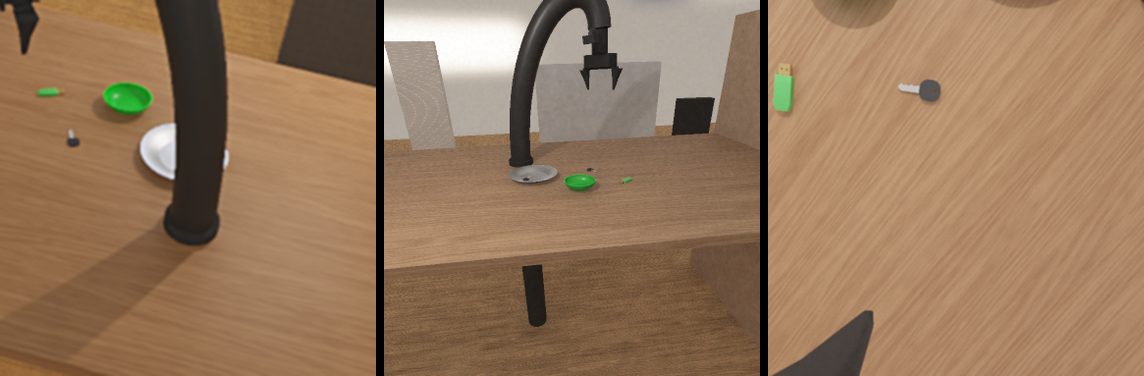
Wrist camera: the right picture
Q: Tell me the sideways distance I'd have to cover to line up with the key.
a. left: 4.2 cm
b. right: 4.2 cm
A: a. left: 4.2 cm
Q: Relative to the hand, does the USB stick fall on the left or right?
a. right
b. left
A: b. left
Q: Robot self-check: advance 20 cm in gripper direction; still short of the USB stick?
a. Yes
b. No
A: a. Yes
